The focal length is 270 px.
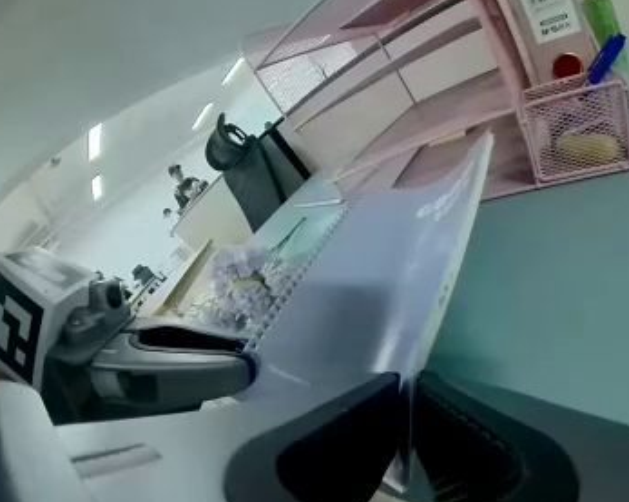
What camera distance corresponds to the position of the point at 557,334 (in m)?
0.107

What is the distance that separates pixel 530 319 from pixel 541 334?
0.042 feet

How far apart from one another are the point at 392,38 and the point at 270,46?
0.293 meters

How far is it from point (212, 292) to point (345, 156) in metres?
0.264

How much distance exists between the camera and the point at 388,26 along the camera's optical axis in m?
0.400

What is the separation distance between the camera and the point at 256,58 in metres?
0.282

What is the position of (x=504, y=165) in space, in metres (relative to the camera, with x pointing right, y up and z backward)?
(0.209, 0.099, -0.245)

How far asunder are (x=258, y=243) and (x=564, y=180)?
0.691 meters

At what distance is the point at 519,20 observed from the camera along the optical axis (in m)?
0.146

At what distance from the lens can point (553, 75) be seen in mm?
154

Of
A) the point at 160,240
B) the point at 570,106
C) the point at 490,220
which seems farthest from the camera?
the point at 160,240

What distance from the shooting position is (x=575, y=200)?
0.148m

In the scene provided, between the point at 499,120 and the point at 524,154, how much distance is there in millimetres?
165

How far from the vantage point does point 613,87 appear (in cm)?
9.5

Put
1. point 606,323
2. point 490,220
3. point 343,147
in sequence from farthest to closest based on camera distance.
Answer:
point 343,147 → point 490,220 → point 606,323

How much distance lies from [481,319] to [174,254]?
7048mm

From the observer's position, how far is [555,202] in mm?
164

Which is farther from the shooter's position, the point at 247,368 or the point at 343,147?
the point at 343,147

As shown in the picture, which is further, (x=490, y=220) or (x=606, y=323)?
(x=490, y=220)

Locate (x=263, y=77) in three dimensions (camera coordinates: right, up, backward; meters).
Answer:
(-0.069, 0.195, -0.291)

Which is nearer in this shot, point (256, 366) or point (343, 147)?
point (256, 366)

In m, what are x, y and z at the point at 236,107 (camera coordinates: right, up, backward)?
(-1.730, 2.860, -5.418)

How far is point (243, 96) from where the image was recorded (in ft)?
17.369
